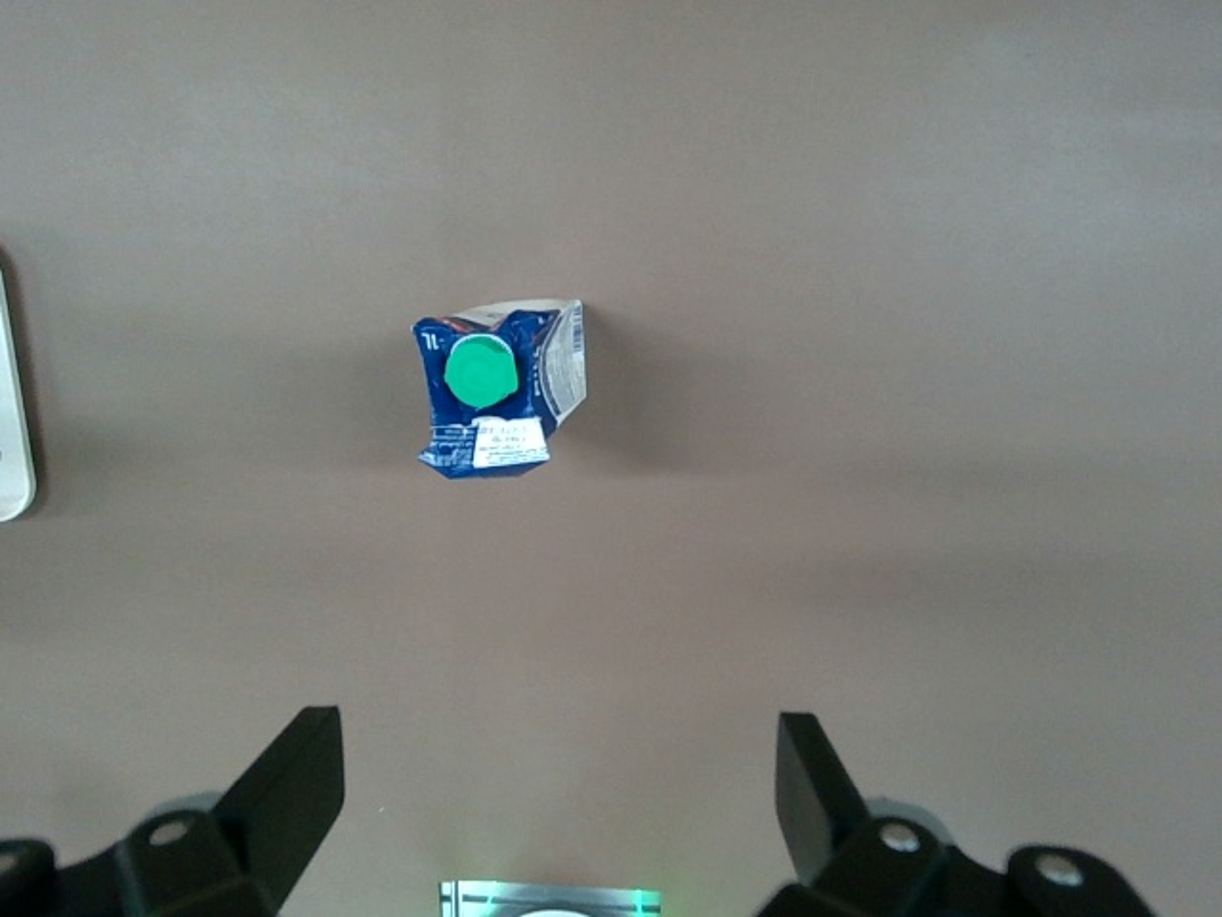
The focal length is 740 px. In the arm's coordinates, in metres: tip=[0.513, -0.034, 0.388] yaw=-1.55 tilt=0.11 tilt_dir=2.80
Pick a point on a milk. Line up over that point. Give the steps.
Milk: pixel (497, 388)
Going straight down, the gripper lands at: (616, 426)
Gap right in the image: about -0.048 m
Gap up in the image: about 0.053 m
Image right, in the arm's axes = (cos(yaw), sin(yaw)) = (cos(-1.55), sin(-1.55)) = (0.021, -1.000)
Image up, in the arm's axes = (-sin(yaw), cos(yaw)) = (1.000, 0.021)
Move = gap right * image right + gap up * image up = -0.048 * (0.021, -1.000) + 0.053 * (1.000, 0.021) = (0.052, 0.049) m
Target = tip + move = (0.513, -0.034) + (0.052, 0.049) = (0.565, 0.015) m
Distance to move = sqrt(0.052^2 + 0.049^2) = 0.071 m
Lined up already (within 0.02 m)? 0.071 >= 0.02, so no
